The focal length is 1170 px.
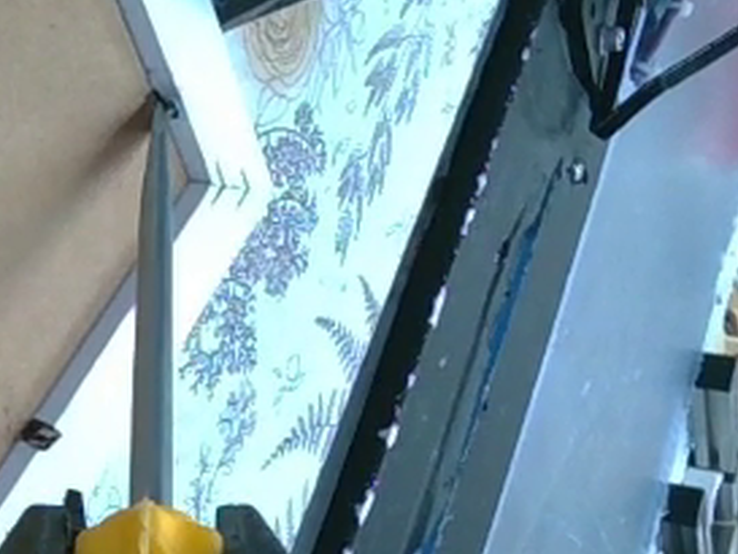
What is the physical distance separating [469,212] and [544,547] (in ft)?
0.73

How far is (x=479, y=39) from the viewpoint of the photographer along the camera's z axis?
0.40 m

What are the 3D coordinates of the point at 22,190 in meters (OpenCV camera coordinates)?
(-0.052, -0.013, 0.170)

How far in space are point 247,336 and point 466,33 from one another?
0.510 ft

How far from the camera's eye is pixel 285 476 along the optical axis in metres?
0.31

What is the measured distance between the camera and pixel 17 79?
0.548ft

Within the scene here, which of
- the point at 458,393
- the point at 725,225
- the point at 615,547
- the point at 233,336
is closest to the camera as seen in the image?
the point at 233,336

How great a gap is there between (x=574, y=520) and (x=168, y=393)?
0.50 m

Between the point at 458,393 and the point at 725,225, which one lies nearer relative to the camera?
the point at 458,393

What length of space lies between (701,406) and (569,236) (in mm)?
458

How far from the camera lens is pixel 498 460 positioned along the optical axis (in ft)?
1.57

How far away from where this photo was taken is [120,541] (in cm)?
11.3

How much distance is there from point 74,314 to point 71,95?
3.5 cm

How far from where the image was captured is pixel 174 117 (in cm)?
19.9

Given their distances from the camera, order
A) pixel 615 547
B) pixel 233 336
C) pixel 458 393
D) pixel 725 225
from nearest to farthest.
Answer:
pixel 233 336, pixel 458 393, pixel 615 547, pixel 725 225

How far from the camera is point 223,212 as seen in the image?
21.5 centimetres

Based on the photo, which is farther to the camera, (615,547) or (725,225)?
(725,225)

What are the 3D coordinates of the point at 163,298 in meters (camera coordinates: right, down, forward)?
(-0.029, 0.003, 0.160)

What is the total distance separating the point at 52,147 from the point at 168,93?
0.094 feet

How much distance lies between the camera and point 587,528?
644 millimetres

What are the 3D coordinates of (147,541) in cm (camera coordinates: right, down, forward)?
(-2.2, 2.6, 11.3)

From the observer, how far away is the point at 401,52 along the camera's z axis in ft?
1.13
